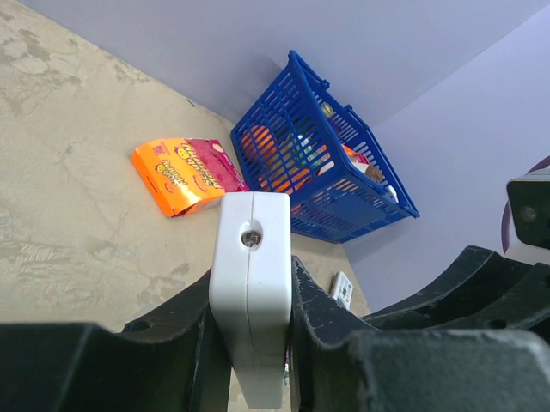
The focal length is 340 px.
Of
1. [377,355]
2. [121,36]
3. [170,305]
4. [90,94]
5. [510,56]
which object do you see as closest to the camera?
[377,355]

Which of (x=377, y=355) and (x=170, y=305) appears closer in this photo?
(x=377, y=355)

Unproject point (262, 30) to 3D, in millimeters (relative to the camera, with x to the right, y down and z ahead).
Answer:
(-32, -314, 585)

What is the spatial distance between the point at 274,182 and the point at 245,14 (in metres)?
0.285

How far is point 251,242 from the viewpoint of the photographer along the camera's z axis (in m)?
0.087

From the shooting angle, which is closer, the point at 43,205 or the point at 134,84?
the point at 43,205

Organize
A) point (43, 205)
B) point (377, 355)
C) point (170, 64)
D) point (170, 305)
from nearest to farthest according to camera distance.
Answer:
1. point (377, 355)
2. point (170, 305)
3. point (43, 205)
4. point (170, 64)

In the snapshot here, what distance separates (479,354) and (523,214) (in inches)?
7.94

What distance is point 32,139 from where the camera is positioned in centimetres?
34.7

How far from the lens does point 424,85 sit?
858 millimetres

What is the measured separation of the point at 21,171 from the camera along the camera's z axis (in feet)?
1.054

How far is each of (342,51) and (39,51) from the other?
0.518 meters

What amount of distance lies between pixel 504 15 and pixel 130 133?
83.2cm

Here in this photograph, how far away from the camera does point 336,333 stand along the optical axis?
0.070 meters

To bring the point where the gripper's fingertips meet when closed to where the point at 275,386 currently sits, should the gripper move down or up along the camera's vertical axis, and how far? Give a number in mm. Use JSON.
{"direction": "down", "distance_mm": 49}

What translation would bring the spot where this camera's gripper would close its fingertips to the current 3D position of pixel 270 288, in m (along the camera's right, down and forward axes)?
(0.006, -0.006, -0.071)

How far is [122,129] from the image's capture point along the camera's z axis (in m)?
0.462

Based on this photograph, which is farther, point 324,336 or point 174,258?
point 174,258

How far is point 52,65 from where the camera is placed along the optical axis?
424 millimetres

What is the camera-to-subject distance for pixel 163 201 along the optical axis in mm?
435

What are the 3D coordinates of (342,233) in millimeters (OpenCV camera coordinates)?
(144, 59, 781)

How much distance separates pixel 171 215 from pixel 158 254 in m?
0.060

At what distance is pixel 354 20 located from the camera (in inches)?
24.53

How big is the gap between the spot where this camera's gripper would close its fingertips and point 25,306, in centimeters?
23.6

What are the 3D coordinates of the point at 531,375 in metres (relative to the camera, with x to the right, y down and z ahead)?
(0.023, 0.015, 0.031)

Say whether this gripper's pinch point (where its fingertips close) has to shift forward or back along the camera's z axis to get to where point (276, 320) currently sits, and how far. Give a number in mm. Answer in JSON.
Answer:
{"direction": "back", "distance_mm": 66}

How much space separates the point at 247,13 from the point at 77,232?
17.15 inches
